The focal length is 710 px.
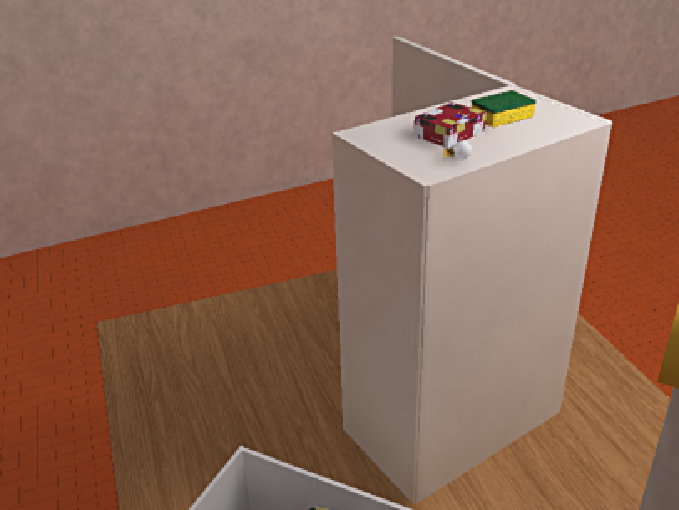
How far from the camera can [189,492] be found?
1.278 metres

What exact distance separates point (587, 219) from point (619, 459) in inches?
18.58

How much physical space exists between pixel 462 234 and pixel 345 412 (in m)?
0.515

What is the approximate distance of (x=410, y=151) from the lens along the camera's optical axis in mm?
999

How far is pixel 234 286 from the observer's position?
2.888m

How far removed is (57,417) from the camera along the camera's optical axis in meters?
2.309

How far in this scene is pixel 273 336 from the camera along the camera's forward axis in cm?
163.8

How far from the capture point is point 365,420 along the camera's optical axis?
128.8 centimetres

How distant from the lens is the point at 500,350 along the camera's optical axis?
3.851 feet

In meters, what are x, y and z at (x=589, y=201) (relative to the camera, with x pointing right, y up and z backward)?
(0.408, 0.087, -1.132)

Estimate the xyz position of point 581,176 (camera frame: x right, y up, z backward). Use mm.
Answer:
(378, 123, -1088)

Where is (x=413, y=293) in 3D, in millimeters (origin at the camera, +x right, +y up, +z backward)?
(107, -55, -1010)

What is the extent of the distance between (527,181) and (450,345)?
27.5 cm

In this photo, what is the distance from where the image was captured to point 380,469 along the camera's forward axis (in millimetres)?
1300

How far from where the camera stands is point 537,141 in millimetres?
1020
